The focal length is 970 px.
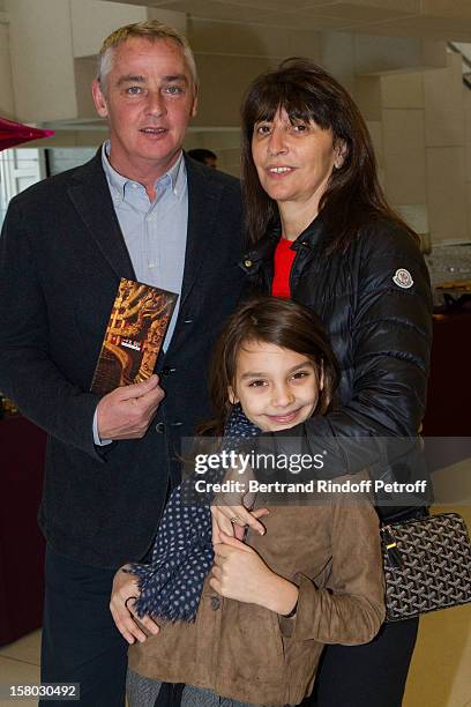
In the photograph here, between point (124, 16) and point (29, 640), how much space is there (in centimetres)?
415

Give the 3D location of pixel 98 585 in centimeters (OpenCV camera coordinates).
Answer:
(-30, 51, 214)

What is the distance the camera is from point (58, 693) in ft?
7.14

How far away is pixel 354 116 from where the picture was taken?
1.81 m

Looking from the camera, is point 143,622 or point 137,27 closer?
point 143,622

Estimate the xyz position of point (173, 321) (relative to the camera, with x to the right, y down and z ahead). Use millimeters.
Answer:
(-134, -69, 2104)

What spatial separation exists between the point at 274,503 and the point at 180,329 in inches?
21.9

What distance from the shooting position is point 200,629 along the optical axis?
5.52ft

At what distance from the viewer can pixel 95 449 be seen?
77.8 inches

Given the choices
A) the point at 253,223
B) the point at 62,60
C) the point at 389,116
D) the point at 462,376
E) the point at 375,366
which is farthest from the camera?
the point at 389,116

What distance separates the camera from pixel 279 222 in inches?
78.7

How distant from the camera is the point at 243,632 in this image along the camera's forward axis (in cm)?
163

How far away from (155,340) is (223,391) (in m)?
0.17

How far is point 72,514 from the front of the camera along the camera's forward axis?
2137mm

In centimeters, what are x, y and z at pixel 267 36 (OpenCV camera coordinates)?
(29, -287, 877)

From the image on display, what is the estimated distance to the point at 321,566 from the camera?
166 cm

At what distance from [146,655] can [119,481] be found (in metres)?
0.47

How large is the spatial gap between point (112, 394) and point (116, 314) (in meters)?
0.16

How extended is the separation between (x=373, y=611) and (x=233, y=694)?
0.91 ft

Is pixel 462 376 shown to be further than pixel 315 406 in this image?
Yes

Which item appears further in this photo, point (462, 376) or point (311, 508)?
point (462, 376)

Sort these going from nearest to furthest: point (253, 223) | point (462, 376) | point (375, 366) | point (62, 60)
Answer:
point (375, 366), point (253, 223), point (462, 376), point (62, 60)

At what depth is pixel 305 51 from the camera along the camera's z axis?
366 inches
